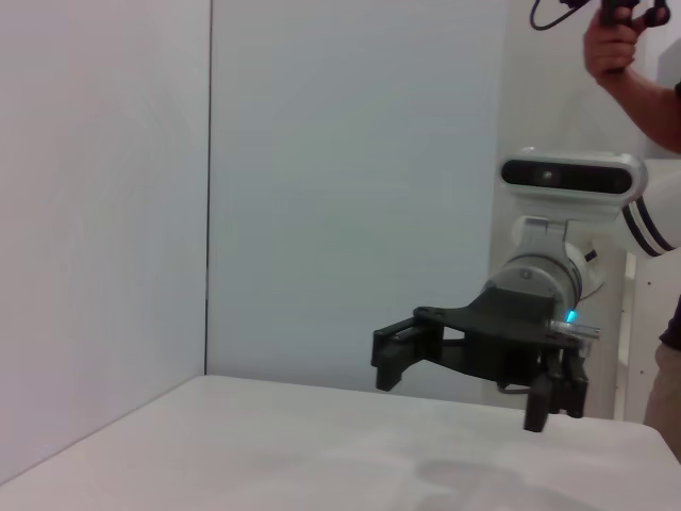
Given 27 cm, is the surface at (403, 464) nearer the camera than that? no
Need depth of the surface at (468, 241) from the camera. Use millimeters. That's 824 mm.
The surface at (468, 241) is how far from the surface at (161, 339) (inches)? Best guess: 16 in.
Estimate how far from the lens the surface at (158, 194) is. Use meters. Estimated at 0.78 m.
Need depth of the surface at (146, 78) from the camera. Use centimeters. Roughly 74 cm from the viewpoint.
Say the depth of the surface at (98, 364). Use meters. Depth: 0.70 m.
